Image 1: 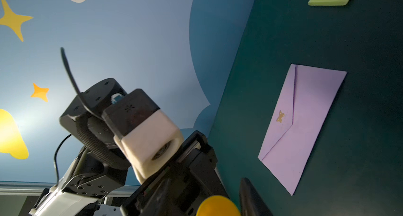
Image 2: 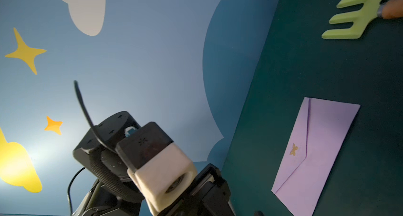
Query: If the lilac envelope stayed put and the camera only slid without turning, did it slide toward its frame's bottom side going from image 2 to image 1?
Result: yes
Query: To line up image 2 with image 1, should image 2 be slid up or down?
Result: up
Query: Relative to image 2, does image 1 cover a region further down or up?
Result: down
